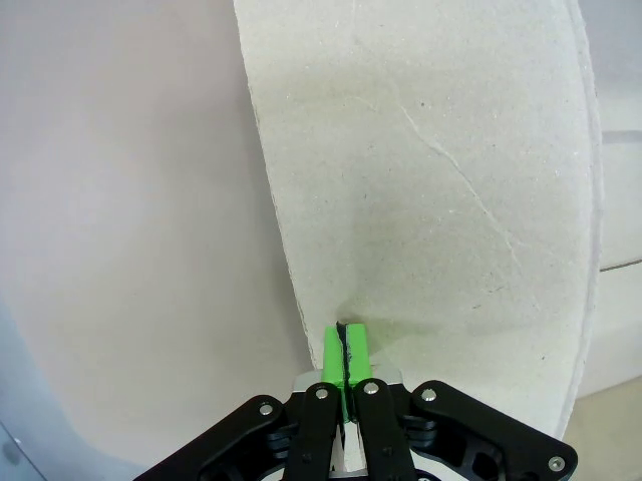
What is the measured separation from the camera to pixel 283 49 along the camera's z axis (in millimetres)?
120

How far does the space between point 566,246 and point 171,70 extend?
0.750 feet

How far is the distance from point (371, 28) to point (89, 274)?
264 mm

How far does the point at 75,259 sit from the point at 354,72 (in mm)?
255

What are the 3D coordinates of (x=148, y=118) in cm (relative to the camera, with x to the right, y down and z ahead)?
(-10.7, -8.0, 20.3)

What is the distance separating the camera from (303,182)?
0.136 m

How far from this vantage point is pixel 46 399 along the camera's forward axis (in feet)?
1.082

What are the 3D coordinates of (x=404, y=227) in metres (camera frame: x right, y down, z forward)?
(0.032, -0.007, 0.134)

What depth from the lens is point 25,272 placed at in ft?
0.863

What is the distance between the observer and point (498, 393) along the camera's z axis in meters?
0.150

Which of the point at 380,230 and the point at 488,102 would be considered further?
the point at 380,230

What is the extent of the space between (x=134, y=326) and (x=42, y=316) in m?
0.125

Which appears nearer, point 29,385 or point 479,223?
point 479,223

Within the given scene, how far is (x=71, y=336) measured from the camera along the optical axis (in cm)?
27.8

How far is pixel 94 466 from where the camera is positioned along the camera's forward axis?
14.50 inches

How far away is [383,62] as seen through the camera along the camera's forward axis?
0.115 metres

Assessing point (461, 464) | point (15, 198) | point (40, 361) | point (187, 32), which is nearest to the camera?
point (461, 464)

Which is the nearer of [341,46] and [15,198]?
[341,46]

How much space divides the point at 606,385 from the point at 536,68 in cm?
28.1

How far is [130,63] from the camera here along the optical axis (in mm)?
192

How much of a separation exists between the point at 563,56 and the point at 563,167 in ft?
0.141

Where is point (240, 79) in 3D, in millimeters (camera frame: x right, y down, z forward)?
(-45, -95, 190)

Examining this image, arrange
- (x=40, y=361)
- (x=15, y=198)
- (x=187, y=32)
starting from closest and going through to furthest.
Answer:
(x=187, y=32), (x=15, y=198), (x=40, y=361)
